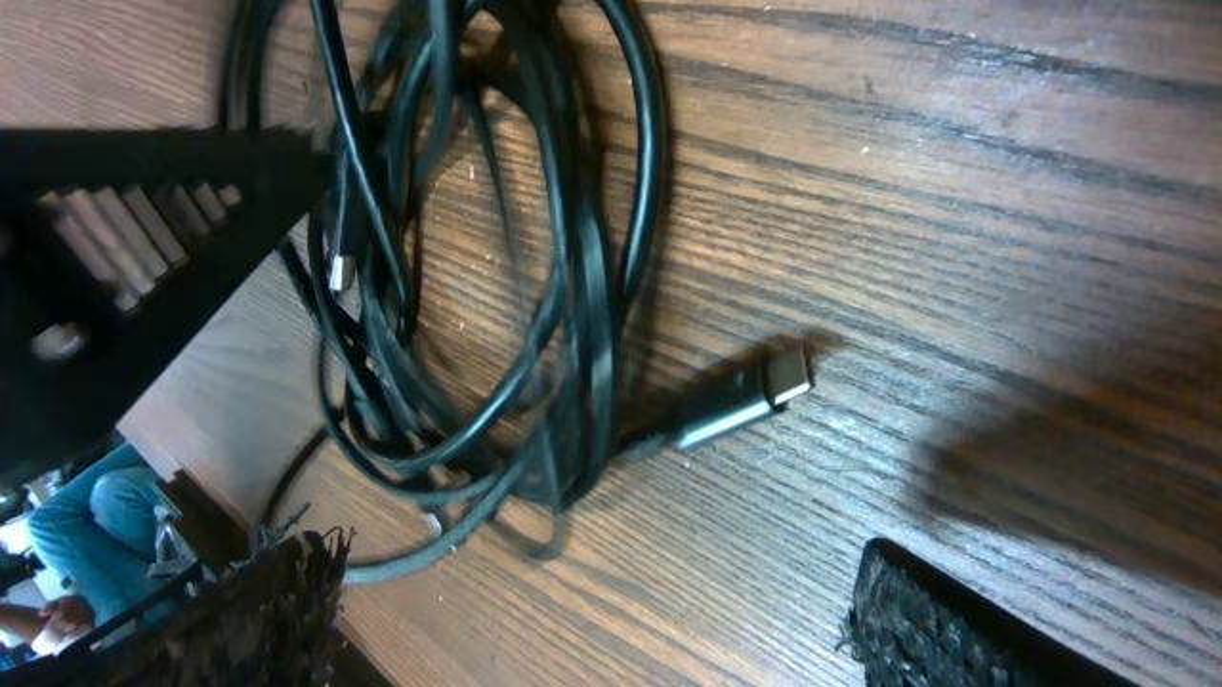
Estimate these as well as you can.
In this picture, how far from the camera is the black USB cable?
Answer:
14.4 cm
